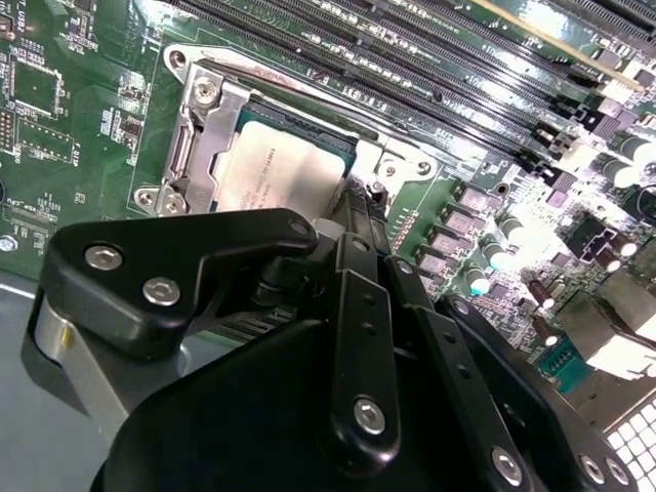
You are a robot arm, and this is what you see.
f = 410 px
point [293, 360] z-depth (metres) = 0.08
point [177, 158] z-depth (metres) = 0.15
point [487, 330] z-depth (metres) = 0.11
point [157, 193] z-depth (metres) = 0.16
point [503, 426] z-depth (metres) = 0.07
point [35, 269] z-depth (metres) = 0.18
